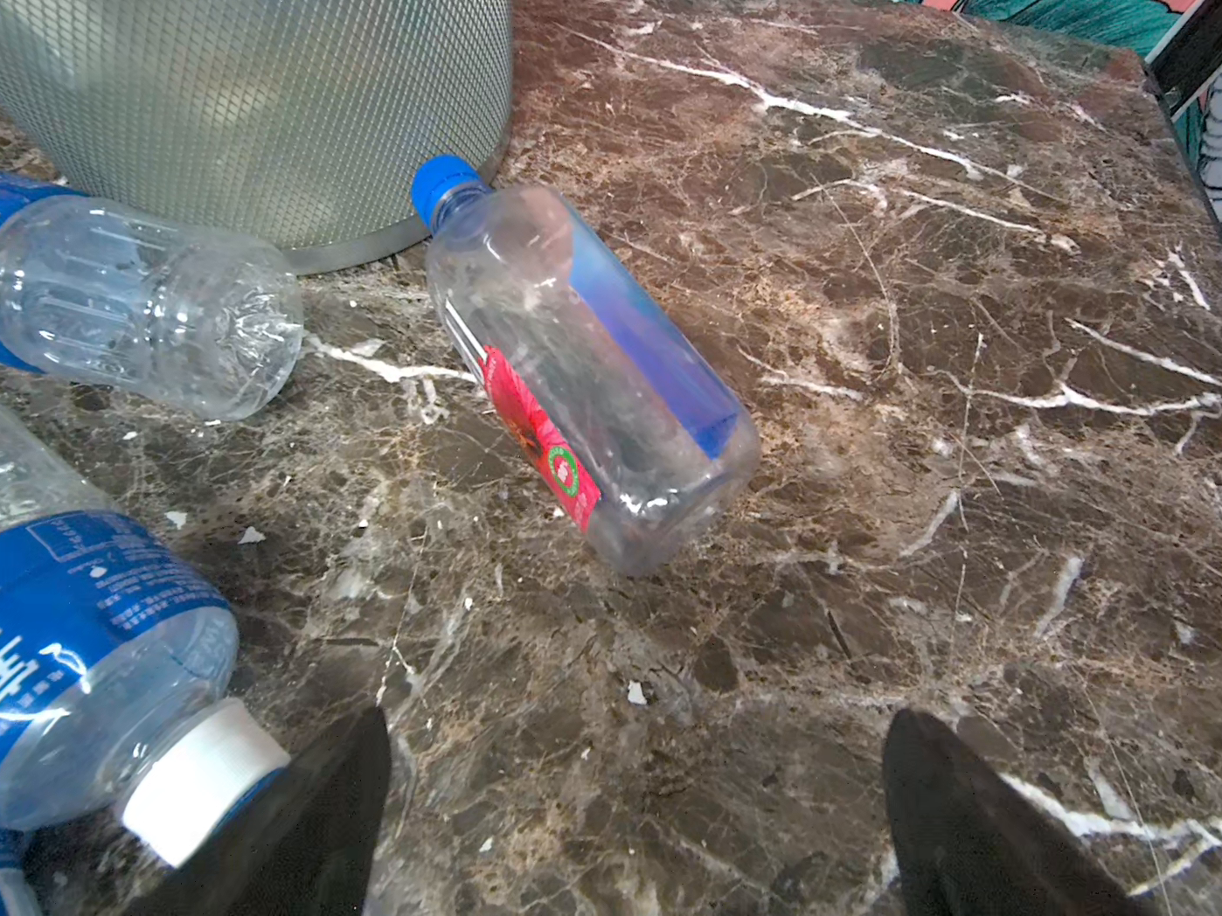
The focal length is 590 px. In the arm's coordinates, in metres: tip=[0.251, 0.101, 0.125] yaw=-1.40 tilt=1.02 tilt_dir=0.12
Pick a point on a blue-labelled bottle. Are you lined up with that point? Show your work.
Blue-labelled bottle: at (630, 426)
Where the gripper would land if lowered straight down: (598, 772)
Gap right in the picture ≈ 0.006 m
Gap up in the picture ≈ 0.085 m
Picture right, in the arm's axes = (cos(yaw), sin(yaw)) = (cos(-1.40), sin(-1.40)) = (0.170, -0.985)
Picture up, in the arm's axes = (-sin(yaw), cos(yaw)) = (0.985, 0.170)
Move = gap right × picture right + gap up × picture up = 0.006 × (0.170, -0.985) + 0.085 × (0.985, 0.170) = (0.085, 0.009) m
New position = tip + move = (0.251, 0.101) + (0.085, 0.009) = (0.336, 0.110) m
Length of the move = √(0.085² + 0.009²) = 0.085 m
Lined up (within 0.02 m)? 0.085 ≥ 0.02, so no
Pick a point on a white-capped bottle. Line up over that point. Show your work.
White-capped bottle: at (30, 641)
Where the gripper would land if lowered straight down: (598, 772)
Gap right in the picture ≈ -0.137 m
Gap up in the picture ≈ 0.025 m
Picture right, in the arm's axes = (cos(yaw), sin(yaw)) = (cos(-1.40), sin(-1.40)) = (0.170, -0.985)
Picture up, in the arm's axes = (-sin(yaw), cos(yaw)) = (0.985, 0.170)
Move = gap right × picture right + gap up × picture up = -0.137 × (0.170, -0.985) + 0.025 × (0.985, 0.170) = (0.001, 0.139) m
New position = tip + move = (0.251, 0.101) + (0.001, 0.139) = (0.252, 0.240) m
Length of the move = √(0.001² + 0.139²) = 0.139 m
Lined up before the move (within 0.02 m)? 0.139 ≥ 0.02, so no
